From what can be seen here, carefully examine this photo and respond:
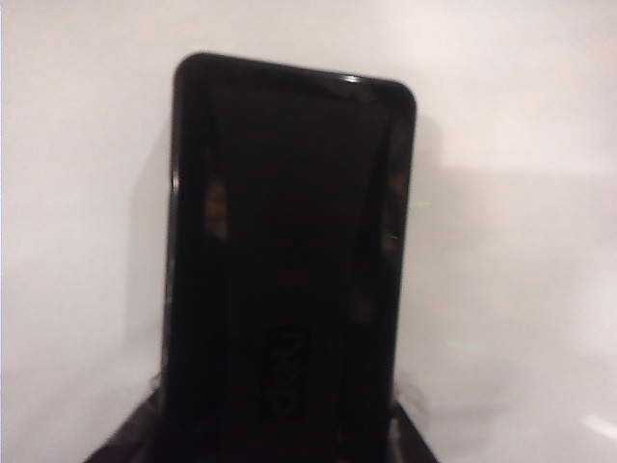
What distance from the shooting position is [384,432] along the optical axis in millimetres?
95

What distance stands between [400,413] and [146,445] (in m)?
0.05

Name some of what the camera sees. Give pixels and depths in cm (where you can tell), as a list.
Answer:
- whiteboard (510,289)
- black eraser (289,260): 9.1 cm

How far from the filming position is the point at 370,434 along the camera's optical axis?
9.5cm

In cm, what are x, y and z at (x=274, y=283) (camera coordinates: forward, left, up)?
(9.1, 0.9, -1.1)

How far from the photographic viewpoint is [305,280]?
0.301ft

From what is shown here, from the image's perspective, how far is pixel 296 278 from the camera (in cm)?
9.2

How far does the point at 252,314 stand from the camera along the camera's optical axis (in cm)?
9.1

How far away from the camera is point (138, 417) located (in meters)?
0.08

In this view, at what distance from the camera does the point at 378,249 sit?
9.2 cm

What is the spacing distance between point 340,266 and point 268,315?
0.72 inches

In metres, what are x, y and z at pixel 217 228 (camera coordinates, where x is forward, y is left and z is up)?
(0.088, 0.020, 0.001)

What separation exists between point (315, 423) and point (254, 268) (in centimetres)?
3.6

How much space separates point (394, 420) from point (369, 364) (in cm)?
1.2

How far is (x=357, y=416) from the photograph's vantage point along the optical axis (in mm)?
94
